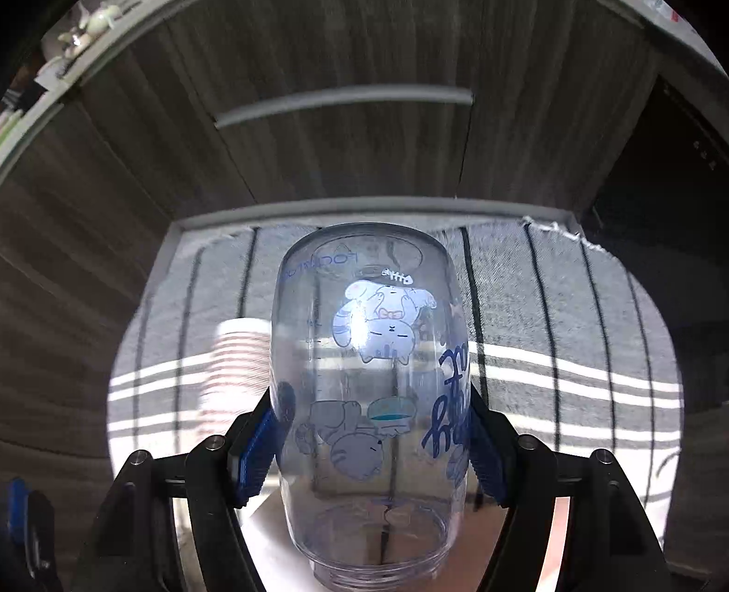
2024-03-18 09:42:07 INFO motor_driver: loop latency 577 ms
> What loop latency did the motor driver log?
577 ms
> How far is the spot at pixel (251, 335) from where the picture was taken (millimetres)?
157
> What's the depth of the spot at pixel (235, 472) in this frame (millimetres)?
63
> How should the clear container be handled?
Hold it firmly but gently around its sides, since it looks smooth and might crack if squeezed or dropped.
> the spot at pixel (505, 164) vs the striped cloth located at (576, 327), which is further away
spot at pixel (505, 164)
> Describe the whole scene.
A black gripper with blue pads is holding a clear container decorated with cartoon animals. Behind it is a grey cloth with black and white stripes, with a smaller red-and-white striped item on the left. Dark wood-grain panels surround the cloth, and part of a light countertop with some items on it shows at the upper left.
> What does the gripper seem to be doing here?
Gripping a clear container
